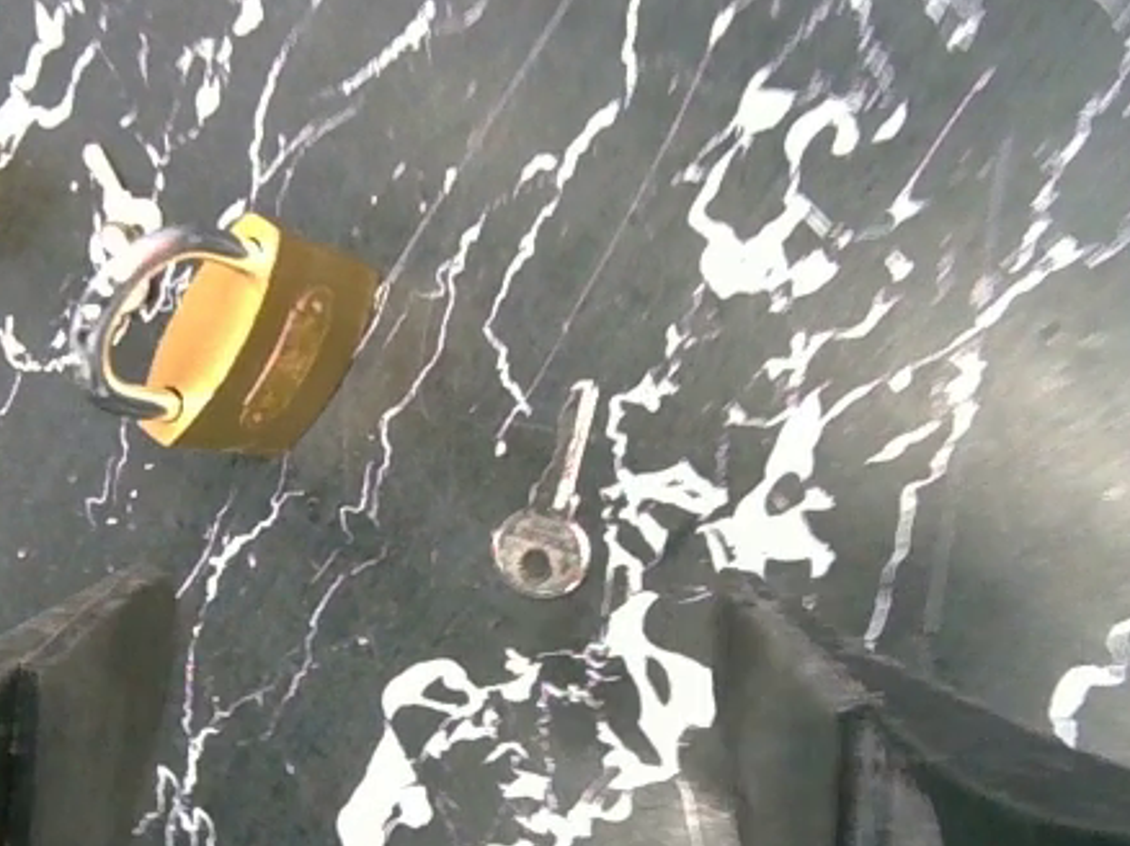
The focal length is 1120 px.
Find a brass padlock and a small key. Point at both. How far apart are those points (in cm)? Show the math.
Brass padlock: pixel (269, 326), depth ≈ 21.5 cm
Small key: pixel (543, 545), depth ≈ 22.6 cm
Offset across the image ≈ 6.8 cm
Depth offset = 22.6 - 21.5 = 1.1 cm
Distance = sqrt(offset across the image^2 + depth offset^2) = sqrt(6.8^2 + 1.1^2) = 6.9 cm
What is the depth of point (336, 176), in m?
0.251
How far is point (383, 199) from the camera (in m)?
0.246
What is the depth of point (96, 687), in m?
0.117
